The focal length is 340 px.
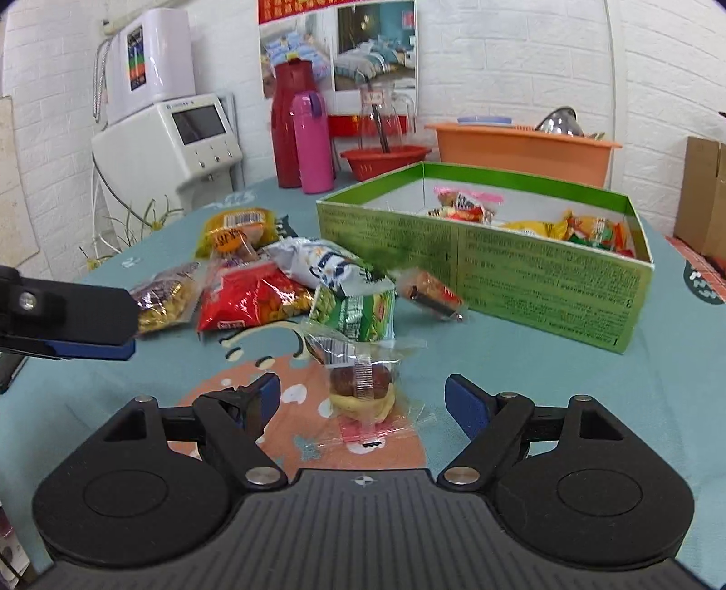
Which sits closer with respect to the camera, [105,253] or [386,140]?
[386,140]

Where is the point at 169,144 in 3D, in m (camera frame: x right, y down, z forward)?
(-0.455, -0.352, 0.626)

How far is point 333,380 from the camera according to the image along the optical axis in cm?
13.3

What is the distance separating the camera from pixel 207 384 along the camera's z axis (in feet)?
0.661

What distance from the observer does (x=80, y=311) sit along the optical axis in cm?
7.8

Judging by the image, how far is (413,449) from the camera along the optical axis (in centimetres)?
15.3

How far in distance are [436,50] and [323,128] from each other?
0.317 meters

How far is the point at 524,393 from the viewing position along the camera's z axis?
0.173 meters

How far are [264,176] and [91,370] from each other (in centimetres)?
76.2

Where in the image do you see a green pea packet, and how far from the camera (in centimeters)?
(354, 313), 20.4 centimeters

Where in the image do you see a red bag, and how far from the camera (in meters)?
[250, 300], 0.251 meters

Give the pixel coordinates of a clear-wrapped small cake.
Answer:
(361, 386)

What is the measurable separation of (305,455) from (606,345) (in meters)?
0.203

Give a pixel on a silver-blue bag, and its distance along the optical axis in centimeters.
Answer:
[318, 263], 23.9 centimeters

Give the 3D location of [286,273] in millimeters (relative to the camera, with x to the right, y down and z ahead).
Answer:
(-64, -19, 267)

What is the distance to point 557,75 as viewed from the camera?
1.672ft

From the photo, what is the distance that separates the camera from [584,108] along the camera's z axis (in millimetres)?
523

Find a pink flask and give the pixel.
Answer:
[313,141]

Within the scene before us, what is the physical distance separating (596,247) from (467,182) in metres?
0.190

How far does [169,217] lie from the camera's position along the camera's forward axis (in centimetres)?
70.8

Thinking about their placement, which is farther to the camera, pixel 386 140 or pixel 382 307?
pixel 386 140

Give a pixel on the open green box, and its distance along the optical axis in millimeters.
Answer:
(499, 272), 217 millimeters

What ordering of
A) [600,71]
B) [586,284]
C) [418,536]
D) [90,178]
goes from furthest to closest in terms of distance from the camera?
[90,178] > [600,71] > [586,284] > [418,536]
